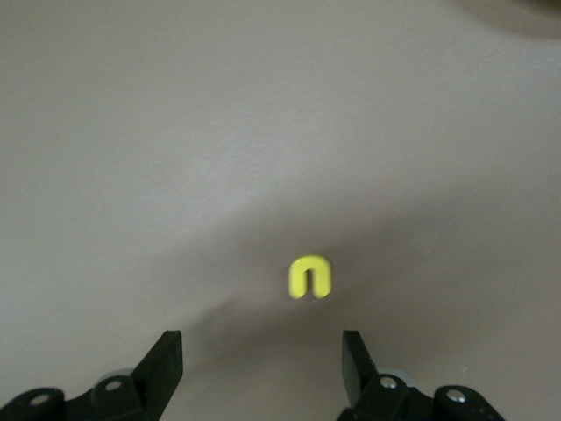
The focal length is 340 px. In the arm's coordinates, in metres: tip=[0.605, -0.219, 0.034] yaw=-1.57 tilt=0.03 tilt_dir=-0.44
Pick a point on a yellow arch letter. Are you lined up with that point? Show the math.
Yellow arch letter: at (309, 262)
Going straight down, the gripper lands at: (265, 310)
Error right in the picture: about 0.027 m
Error up in the picture: about 0.031 m
Picture right, in the arm's axes = (cos(yaw), sin(yaw)) = (cos(-1.57), sin(-1.57)) = (0.001, -1.000)
Picture up, in the arm's axes = (-sin(yaw), cos(yaw)) = (1.000, 0.001)
Move = error right * picture right + error up * picture up = 0.027 * (0.001, -1.000) + 0.031 * (1.000, 0.001) = (0.031, -0.027) m
New position = tip + move = (0.605, -0.219) + (0.031, -0.027) = (0.636, -0.246) m
Distance to move = sqrt(0.031^2 + (-0.027)^2) = 0.041 m
Lined up (within 0.02 m)? 0.041 >= 0.02, so no
